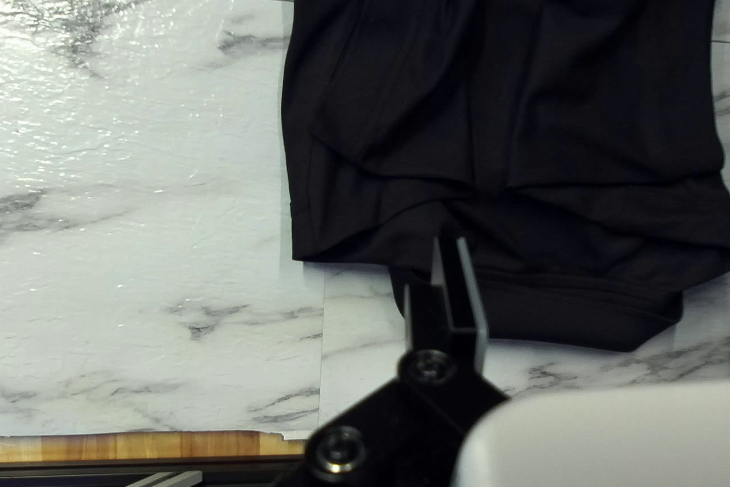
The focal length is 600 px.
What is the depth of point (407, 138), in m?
0.370
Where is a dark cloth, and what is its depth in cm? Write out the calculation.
Position in the image: (499, 119)
Opposite edges: (285, 146), (721, 146)
Size in pixels = 721 - 285 = 436 px
Actual size ≈ 27.7 cm
Distance from the camera = focal length · actual size / size in pixels = 600 · 27.7 / 436 = 38.1 cm
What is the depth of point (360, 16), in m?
0.353
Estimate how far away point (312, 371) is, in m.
0.391
